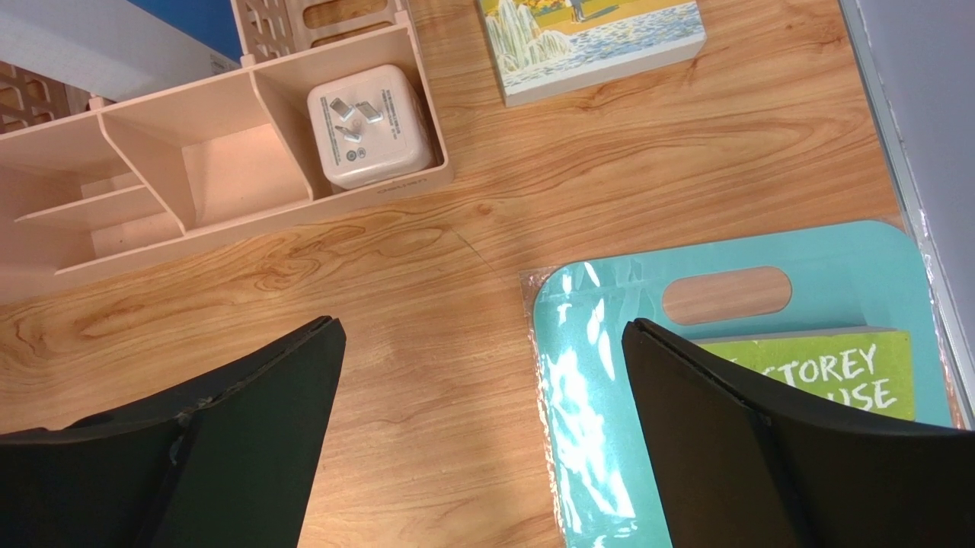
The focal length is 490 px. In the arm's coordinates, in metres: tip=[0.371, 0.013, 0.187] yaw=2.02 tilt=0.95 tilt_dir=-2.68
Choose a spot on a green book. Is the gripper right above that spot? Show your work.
Green book: pixel (823, 371)
Spot straight below the gripper: (488, 316)
Gap right in the picture ~ 0.197 m
Gap up in the picture ~ -0.034 m
Picture right, in the arm's axes = (cos(yaw), sin(yaw)) = (cos(2.02), sin(2.02)) = (-0.434, 0.901)
Picture up, in the arm's axes = (-sin(yaw), cos(yaw)) = (-0.901, -0.434)
Move = gap right * picture right + gap up * picture up = 0.197 * (-0.434, 0.901) + (-0.034) * (-0.901, -0.434) = (-0.055, 0.192) m
Target = tip + move = (0.371, 0.013) + (-0.055, 0.192) = (0.316, 0.205) m
Distance to move = sqrt((-0.055)**2 + 0.192**2) = 0.200 m
Lined up (within 0.02 m)? 0.200 >= 0.02, so no
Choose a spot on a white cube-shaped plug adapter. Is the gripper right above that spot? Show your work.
White cube-shaped plug adapter: pixel (369, 125)
Spot straight below the gripper: (488, 316)
Gap right in the picture ~ -0.062 m
Gap up in the picture ~ 0.104 m
Picture right, in the arm's axes = (cos(yaw), sin(yaw)) = (cos(2.02), sin(2.02)) = (-0.434, 0.901)
Picture up, in the arm's axes = (-sin(yaw), cos(yaw)) = (-0.901, -0.434)
Move = gap right * picture right + gap up * picture up = -0.062 * (-0.434, 0.901) + 0.104 * (-0.901, -0.434) = (-0.067, -0.101) m
Target = tip + move = (0.371, 0.013) + (-0.067, -0.101) = (0.304, -0.088) m
Distance to move = sqrt((-0.067)**2 + (-0.101)**2) = 0.121 m
Lined up (within 0.02 m)? 0.121 >= 0.02, so no
